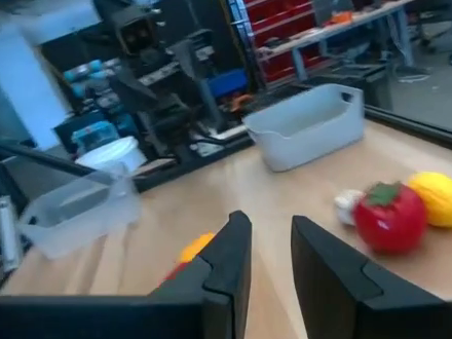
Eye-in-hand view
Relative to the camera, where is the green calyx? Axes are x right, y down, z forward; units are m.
[0.134, 0.021, 0.318]
